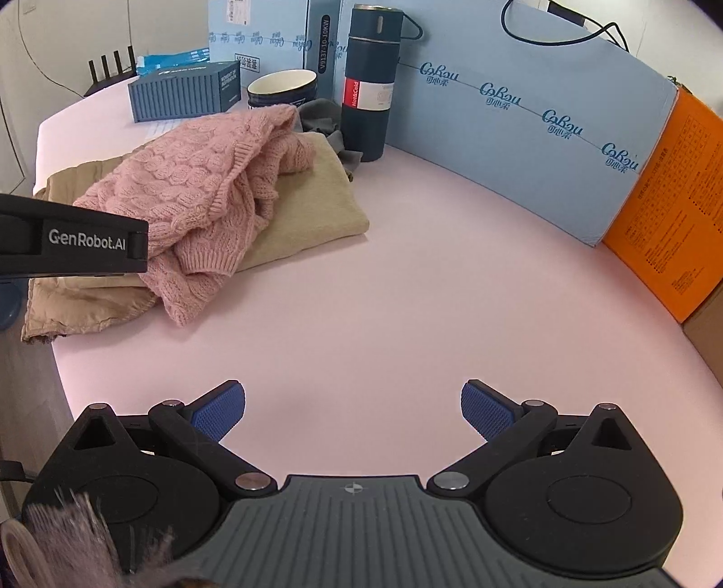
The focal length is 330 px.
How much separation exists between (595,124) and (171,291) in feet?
1.650

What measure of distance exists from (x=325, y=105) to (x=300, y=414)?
509mm

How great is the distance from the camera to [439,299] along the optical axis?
0.322 m

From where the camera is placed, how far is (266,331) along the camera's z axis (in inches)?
11.24

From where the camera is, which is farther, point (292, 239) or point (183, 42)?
point (183, 42)

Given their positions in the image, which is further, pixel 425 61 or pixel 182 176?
pixel 425 61

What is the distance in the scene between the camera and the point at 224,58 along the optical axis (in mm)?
710

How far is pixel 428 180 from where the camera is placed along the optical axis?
45.3cm

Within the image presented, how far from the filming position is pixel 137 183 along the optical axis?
27.8cm

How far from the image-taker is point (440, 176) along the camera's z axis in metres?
0.464

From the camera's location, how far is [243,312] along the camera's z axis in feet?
0.969

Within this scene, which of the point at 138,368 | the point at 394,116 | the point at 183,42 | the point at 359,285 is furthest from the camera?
the point at 183,42

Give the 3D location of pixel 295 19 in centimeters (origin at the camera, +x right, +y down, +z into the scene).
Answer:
(-11.1, -55.0, 47.4)

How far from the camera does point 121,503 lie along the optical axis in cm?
4.2

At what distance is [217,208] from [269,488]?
253mm

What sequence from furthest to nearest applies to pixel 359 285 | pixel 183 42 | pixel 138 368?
pixel 183 42, pixel 359 285, pixel 138 368

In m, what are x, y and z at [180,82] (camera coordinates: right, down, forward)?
(-0.350, -0.449, 0.510)

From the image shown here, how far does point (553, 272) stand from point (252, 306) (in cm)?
34.3

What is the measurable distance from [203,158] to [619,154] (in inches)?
19.02

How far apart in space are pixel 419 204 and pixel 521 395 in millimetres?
265

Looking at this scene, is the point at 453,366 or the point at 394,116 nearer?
the point at 453,366

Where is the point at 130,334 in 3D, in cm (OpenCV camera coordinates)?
(-20.8, 2.9, 26.5)

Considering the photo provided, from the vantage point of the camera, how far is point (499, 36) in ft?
0.941
